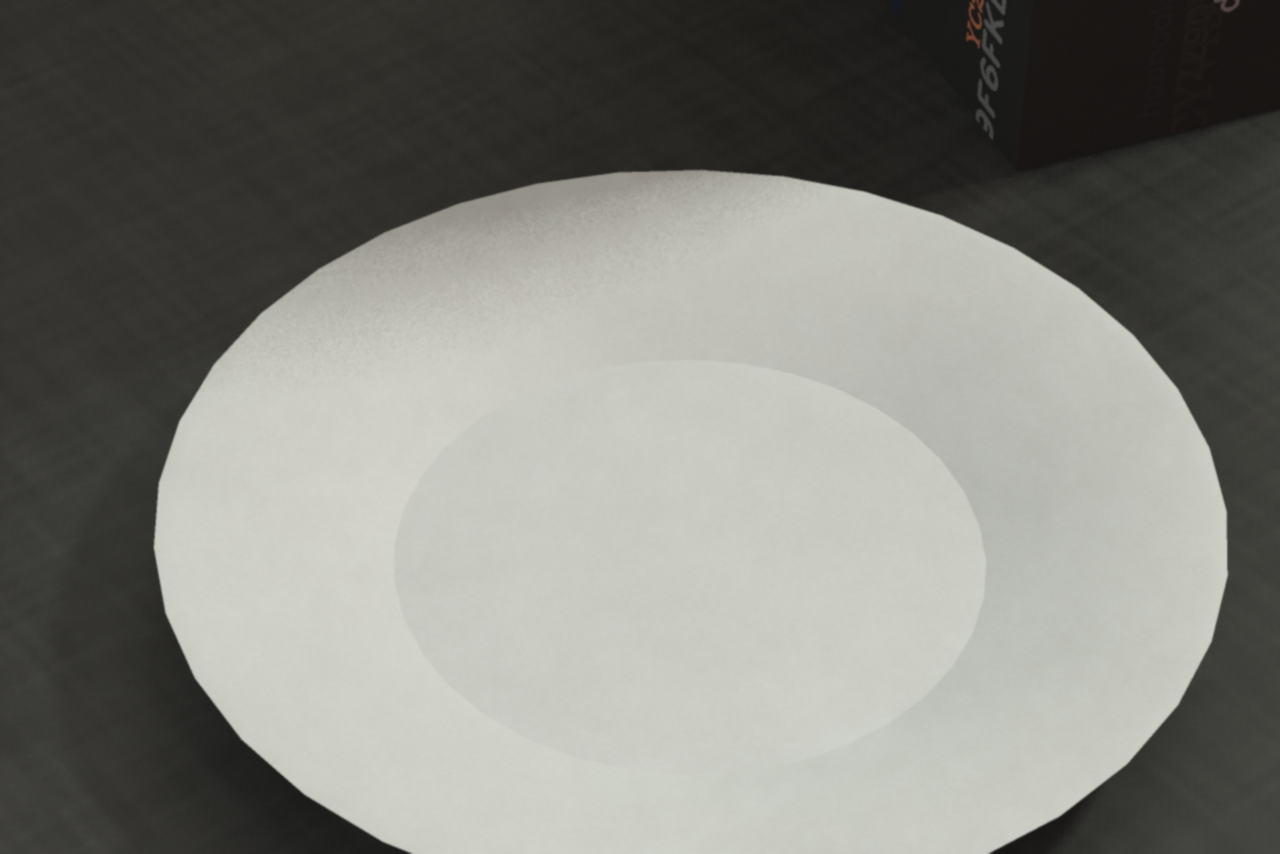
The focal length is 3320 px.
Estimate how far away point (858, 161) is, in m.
0.600
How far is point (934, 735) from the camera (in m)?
0.484
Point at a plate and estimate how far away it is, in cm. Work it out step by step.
Pixel: (691, 528)
Opposite edges: (157, 511), (1225, 511)
Size in pixels = 1225 − 157 = 1068 px
Actual size ≈ 16.3 cm
Distance = focal length × actual size ÷ size in pixels = 3320 × 16.3 ÷ 1068 = 50.7 cm
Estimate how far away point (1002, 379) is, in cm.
53.9
